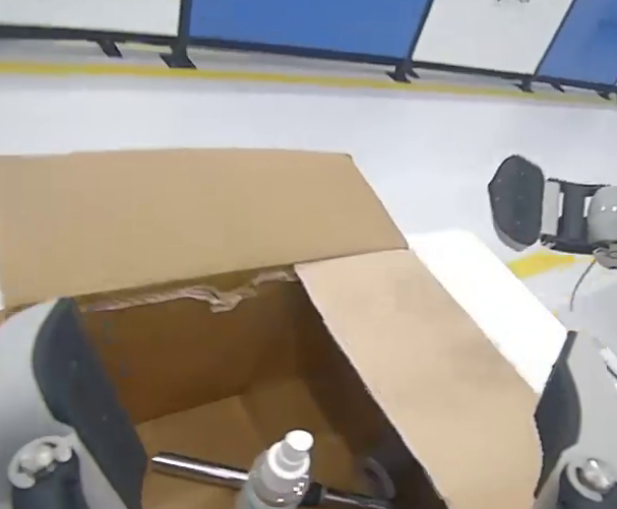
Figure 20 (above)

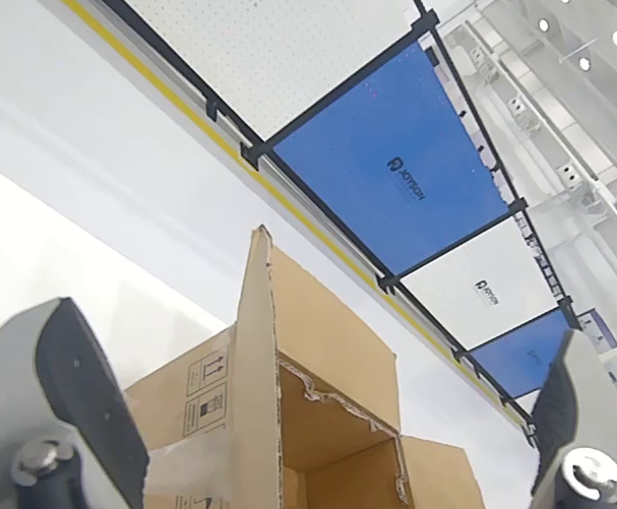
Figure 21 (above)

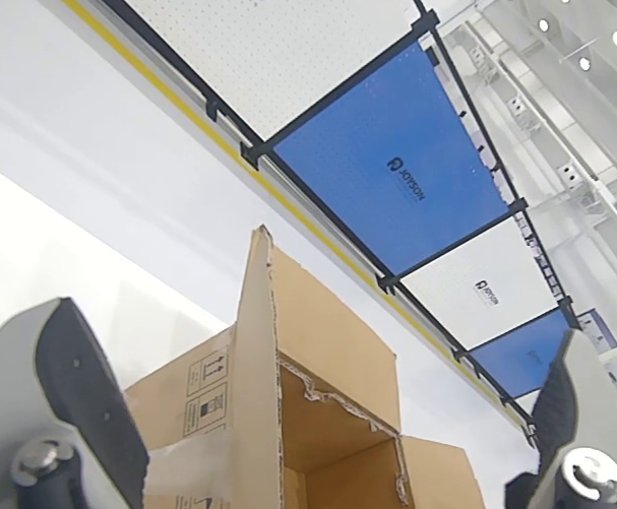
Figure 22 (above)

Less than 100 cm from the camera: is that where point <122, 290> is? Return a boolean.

True

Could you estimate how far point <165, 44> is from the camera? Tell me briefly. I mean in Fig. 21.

I'd say 231.3 cm.

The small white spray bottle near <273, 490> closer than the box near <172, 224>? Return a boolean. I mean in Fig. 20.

True

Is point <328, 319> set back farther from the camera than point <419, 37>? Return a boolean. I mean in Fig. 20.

False

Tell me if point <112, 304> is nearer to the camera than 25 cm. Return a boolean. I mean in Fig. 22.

False

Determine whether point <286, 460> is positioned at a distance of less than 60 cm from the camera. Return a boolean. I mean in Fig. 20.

True

